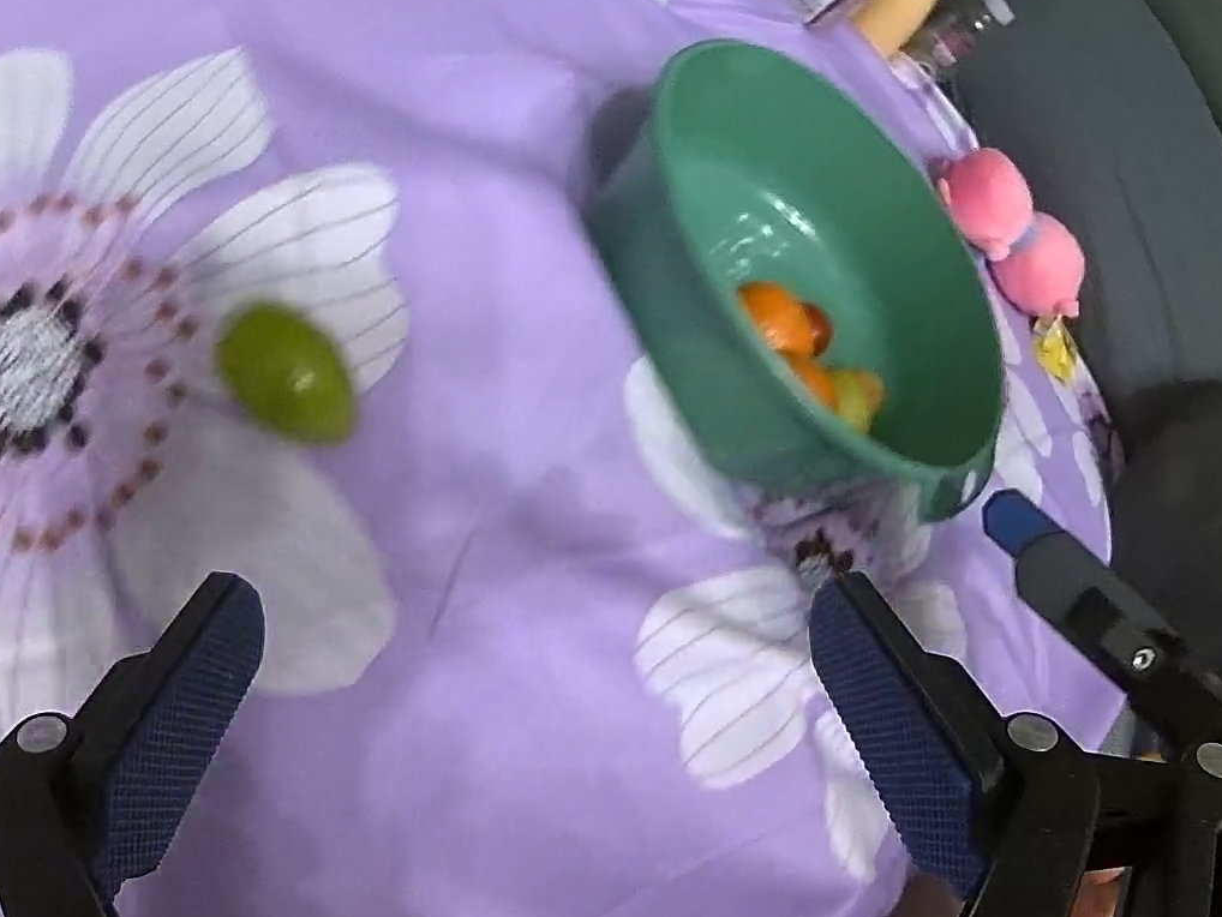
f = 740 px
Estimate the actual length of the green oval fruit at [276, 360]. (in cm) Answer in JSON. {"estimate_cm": 4.6}
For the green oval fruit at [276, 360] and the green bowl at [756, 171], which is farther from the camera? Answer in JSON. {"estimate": "green bowl"}
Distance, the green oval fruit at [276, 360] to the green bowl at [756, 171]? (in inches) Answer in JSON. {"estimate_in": 10.4}
